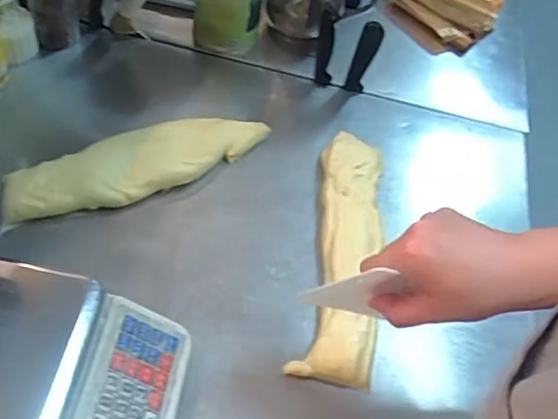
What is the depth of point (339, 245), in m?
0.678
